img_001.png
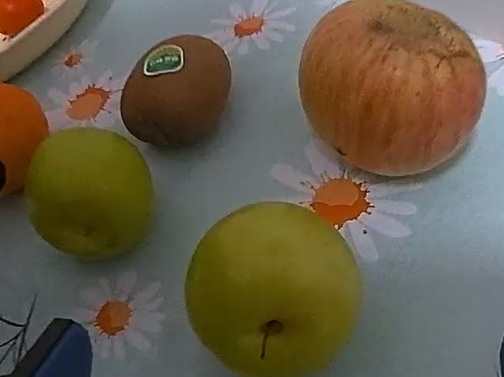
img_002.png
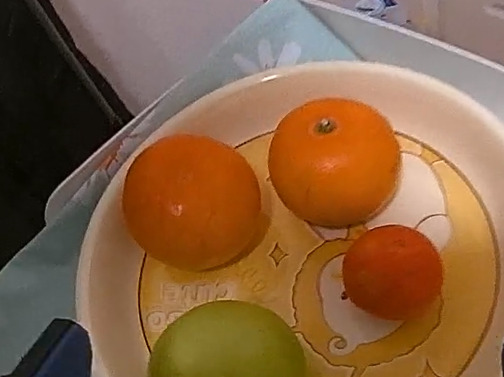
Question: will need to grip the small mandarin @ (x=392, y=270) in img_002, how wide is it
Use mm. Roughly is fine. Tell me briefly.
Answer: 38mm or so.

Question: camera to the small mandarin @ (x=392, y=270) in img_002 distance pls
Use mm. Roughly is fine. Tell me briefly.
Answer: Roughly 173mm.

